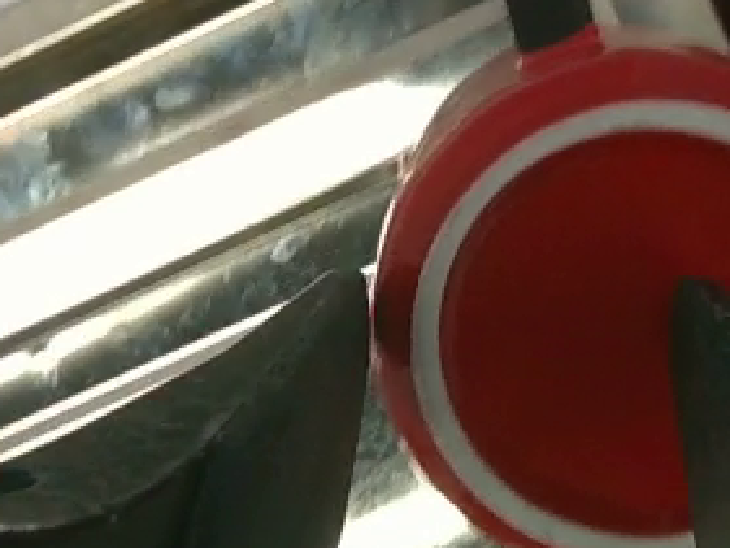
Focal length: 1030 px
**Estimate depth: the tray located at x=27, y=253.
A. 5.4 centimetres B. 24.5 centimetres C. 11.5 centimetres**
B

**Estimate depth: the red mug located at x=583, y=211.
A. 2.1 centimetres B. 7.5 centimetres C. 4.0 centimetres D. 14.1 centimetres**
D

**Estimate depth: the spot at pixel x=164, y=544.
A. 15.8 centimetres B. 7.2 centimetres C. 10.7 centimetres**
B

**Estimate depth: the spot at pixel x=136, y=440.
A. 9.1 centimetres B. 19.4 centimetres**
A

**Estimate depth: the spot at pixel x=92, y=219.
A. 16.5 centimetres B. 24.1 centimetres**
B

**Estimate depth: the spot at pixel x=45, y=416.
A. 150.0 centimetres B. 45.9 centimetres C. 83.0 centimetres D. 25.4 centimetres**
D

